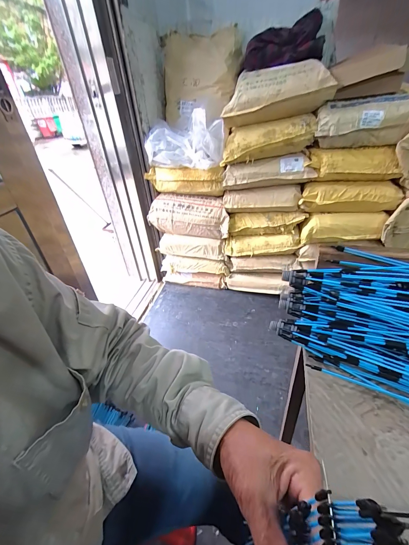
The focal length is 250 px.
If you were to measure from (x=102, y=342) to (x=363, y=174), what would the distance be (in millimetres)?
1257

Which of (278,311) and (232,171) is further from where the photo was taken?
(278,311)

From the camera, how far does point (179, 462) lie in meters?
0.421

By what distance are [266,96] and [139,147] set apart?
625 millimetres

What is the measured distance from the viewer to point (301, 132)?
41.96 inches

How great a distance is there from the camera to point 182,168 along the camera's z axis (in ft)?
4.147

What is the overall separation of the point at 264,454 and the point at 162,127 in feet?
4.326

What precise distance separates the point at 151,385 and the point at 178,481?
24.3cm

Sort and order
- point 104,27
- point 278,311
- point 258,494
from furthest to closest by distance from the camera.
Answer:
point 278,311, point 104,27, point 258,494

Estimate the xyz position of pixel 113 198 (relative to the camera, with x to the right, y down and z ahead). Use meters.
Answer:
(-0.512, -0.418, 1.433)

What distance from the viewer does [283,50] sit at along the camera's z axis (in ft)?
3.791

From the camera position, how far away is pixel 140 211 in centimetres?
144.5

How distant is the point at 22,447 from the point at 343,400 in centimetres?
32.0

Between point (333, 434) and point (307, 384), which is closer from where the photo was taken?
point (333, 434)

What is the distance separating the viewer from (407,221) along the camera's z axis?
1141mm

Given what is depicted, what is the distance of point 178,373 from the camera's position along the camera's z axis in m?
0.276

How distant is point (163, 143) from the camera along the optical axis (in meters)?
1.211

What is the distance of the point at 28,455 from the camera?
0.191 m

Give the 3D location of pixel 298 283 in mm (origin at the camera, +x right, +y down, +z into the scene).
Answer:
(134, 16, 362)

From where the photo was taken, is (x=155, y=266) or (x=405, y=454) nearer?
(x=405, y=454)

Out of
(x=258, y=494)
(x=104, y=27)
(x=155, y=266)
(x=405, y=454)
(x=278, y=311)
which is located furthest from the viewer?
(x=155, y=266)

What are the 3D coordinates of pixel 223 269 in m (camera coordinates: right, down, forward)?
(0.117, -0.017, 1.524)

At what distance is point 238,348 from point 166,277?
664 mm
